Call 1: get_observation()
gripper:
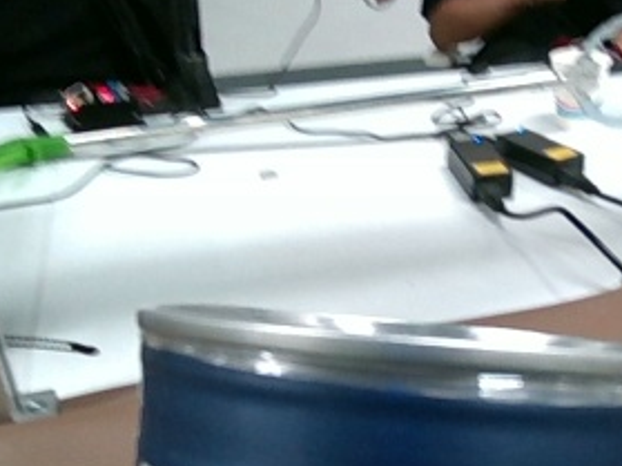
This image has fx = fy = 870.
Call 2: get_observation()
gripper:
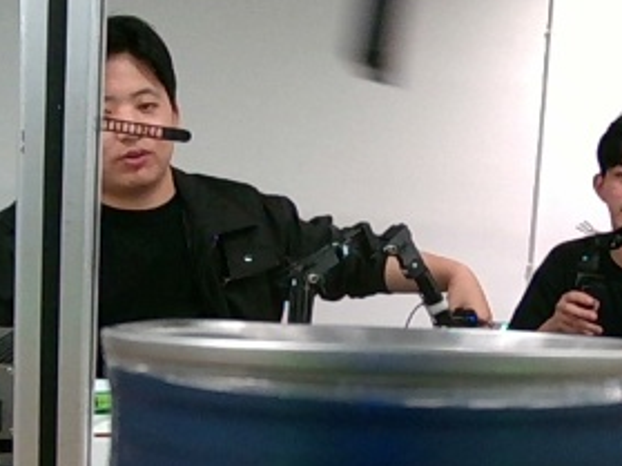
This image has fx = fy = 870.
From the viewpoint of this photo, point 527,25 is 3477 millimetres away.
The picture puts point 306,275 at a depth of 1362 millimetres.
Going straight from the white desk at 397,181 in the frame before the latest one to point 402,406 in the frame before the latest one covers 853 millimetres.
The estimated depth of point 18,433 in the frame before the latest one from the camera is 543 millimetres.
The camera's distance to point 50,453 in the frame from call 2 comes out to 522 millimetres.
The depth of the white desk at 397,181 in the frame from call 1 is 932 millimetres.
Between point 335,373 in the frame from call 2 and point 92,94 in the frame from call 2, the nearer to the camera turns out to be point 335,373 in the frame from call 2.
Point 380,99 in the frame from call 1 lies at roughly 1158 millimetres from the camera.
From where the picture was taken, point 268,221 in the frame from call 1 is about 860 millimetres away.
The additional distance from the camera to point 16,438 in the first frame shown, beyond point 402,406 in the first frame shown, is 454 millimetres.
